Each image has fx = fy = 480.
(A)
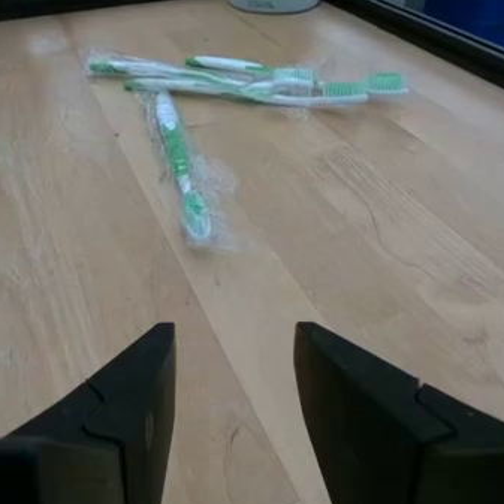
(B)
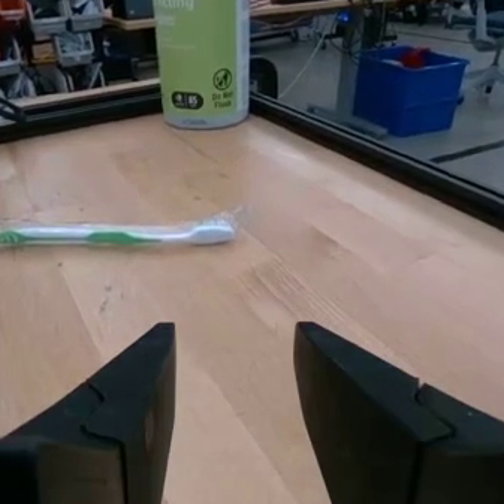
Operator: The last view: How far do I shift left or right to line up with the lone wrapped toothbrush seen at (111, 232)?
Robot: To be in line with the lone wrapped toothbrush seen at (111, 232), the fingertips should slide 69mm to the left.
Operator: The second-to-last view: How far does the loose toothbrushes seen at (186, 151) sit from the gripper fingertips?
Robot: The loose toothbrushes seen at (186, 151) is located 212mm from the end effector's fingertips.
